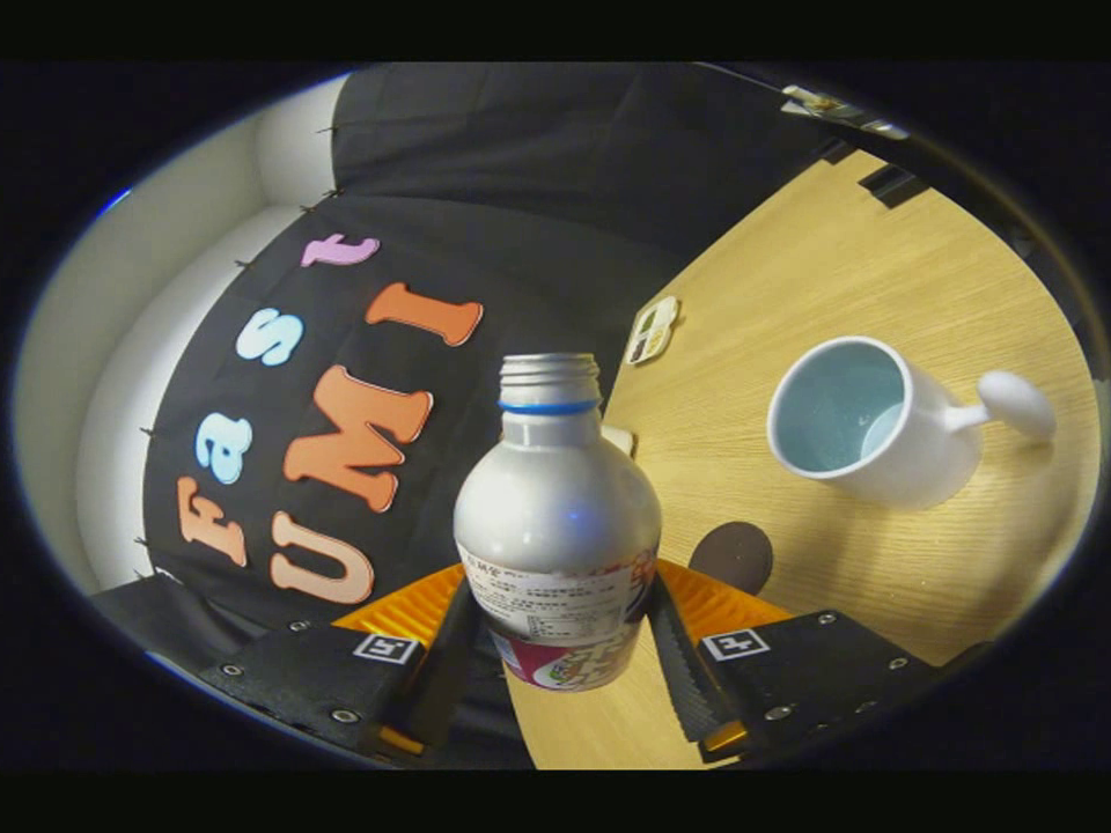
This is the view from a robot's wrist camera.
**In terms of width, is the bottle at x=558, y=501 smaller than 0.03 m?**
Nope

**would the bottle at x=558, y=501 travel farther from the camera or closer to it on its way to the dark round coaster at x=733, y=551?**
Farther

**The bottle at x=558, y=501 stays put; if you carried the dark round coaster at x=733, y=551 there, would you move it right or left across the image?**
Left

